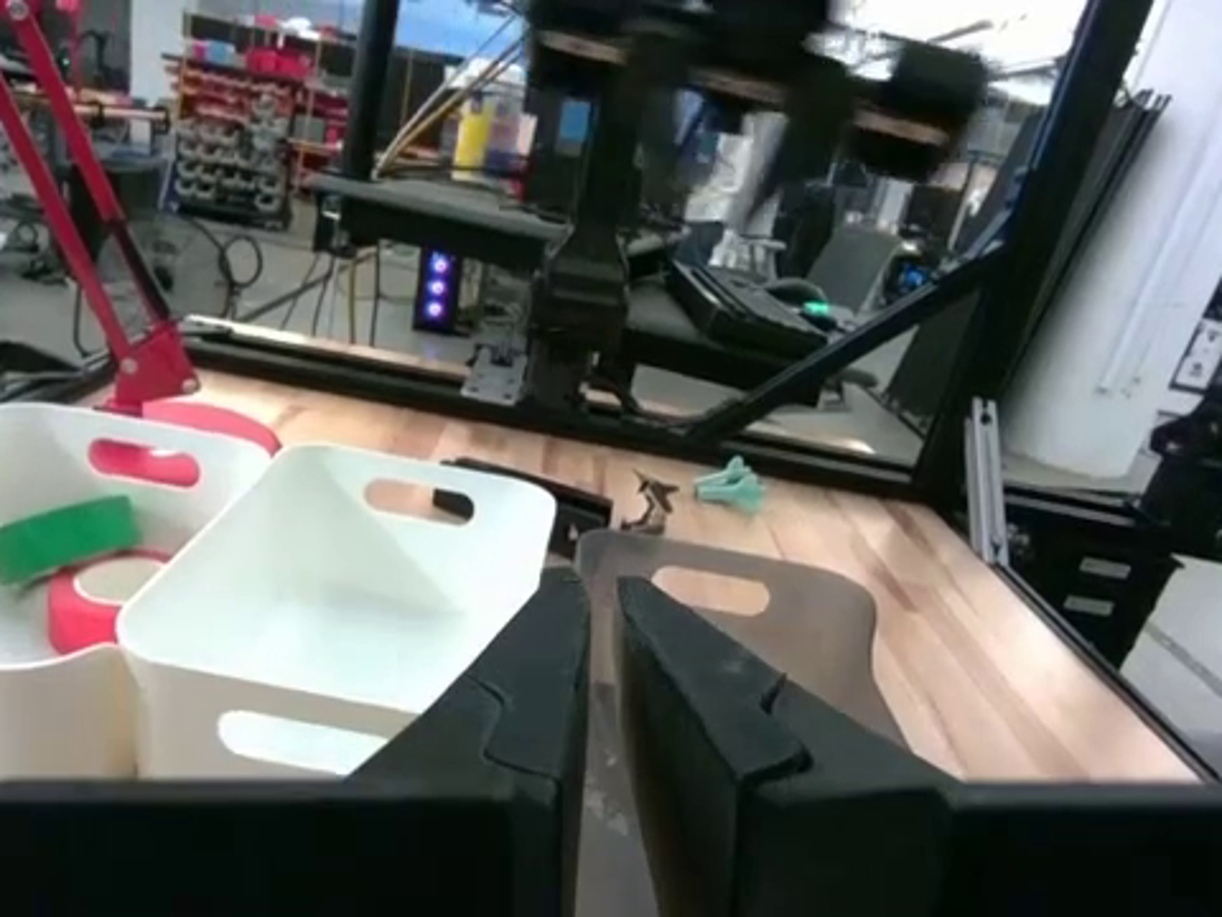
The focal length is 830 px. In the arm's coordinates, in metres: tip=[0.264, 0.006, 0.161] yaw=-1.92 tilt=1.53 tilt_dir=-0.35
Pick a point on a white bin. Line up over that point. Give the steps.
White bin: at (329, 607)
Going straight down, the gripper lands: below the image
Offset right in the image ≈ -0.083 m
Offset up in the image ≈ 0.277 m
Image right, in the arm's axes = (cos(yaw), sin(yaw)) = (cos(-1.92), sin(-1.92)) = (-0.342, -0.940)
Image up, in the arm's axes = (-sin(yaw), cos(yaw)) = (0.940, -0.342)
Move = offset right * image right + offset up * image up = -0.083 * (-0.342, -0.940) + 0.277 * (0.940, -0.342) = (0.289, -0.017) m
New position = tip + move = (0.264, 0.006) + (0.289, -0.017) = (0.553, -0.011) m
Distance to move = sqrt(0.289^2 + (-0.017)^2) = 0.289 m
Lined up before moving (within 0.02 m)? 0.289 >= 0.02, so no
